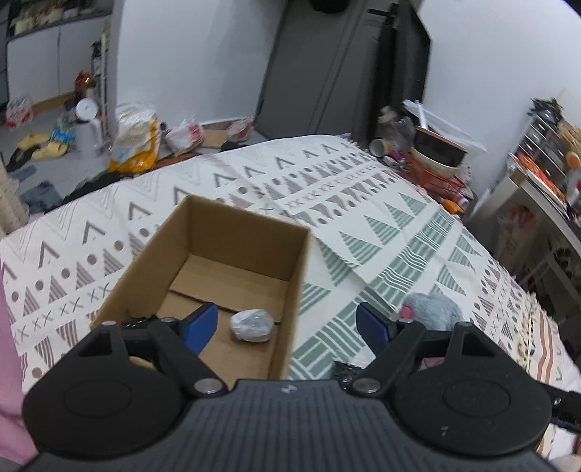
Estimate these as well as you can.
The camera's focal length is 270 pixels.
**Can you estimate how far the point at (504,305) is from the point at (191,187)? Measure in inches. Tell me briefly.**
The Euclidean distance from the point at (191,187) to the point at (504,305) measures 26.7 in.

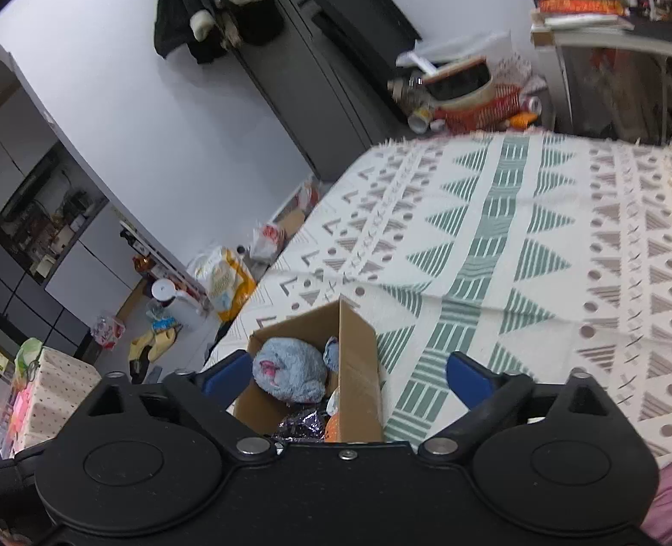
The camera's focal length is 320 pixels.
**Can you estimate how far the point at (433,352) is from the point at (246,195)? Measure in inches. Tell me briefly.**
The Euclidean distance from the point at (246,195) to the point at (433,352) measures 55.5 in.

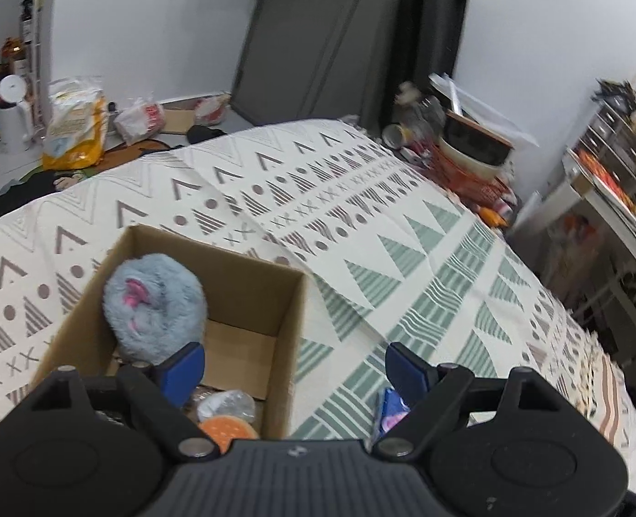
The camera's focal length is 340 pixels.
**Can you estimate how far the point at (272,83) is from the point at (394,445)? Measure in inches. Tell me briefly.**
The Euclidean distance from the point at (394,445) to the point at (272,83) measures 62.8 in.

